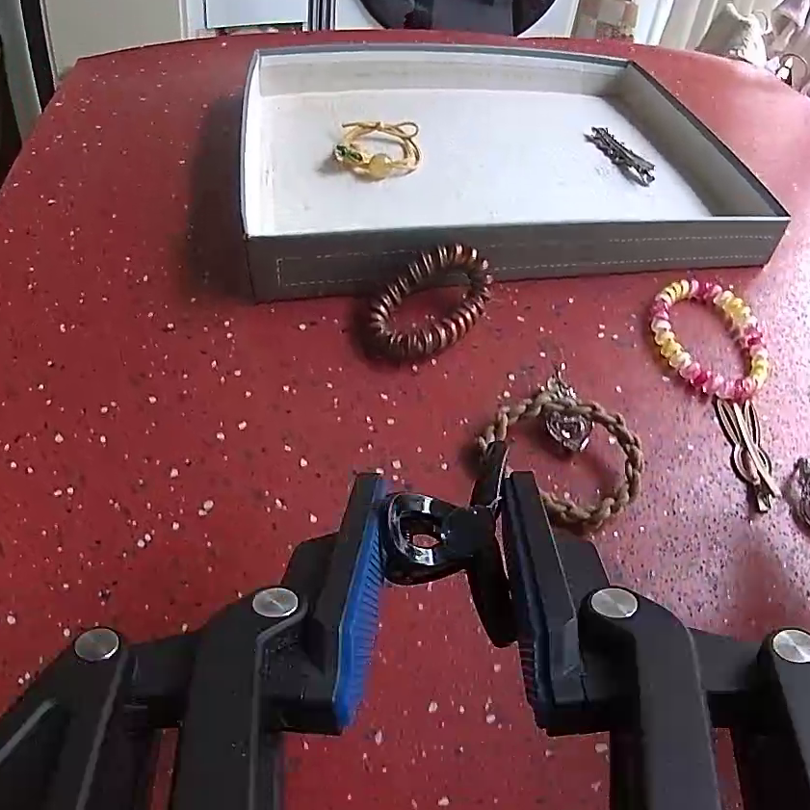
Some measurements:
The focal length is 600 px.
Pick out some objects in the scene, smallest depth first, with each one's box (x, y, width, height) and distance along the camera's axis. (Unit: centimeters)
- brown braided bracelet: [478, 388, 165, 144]; 19.6 cm
- brown beaded bracelet: [369, 244, 123, 117]; 23.7 cm
- pink and yellow bracelet: [650, 279, 120, 124]; 27.6 cm
- gold bracelet: [332, 121, 90, 60]; 31.4 cm
- dark metal hair clip: [587, 127, 68, 60]; 35.2 cm
- grey rectangular tray: [241, 43, 548, 257]; 35.3 cm

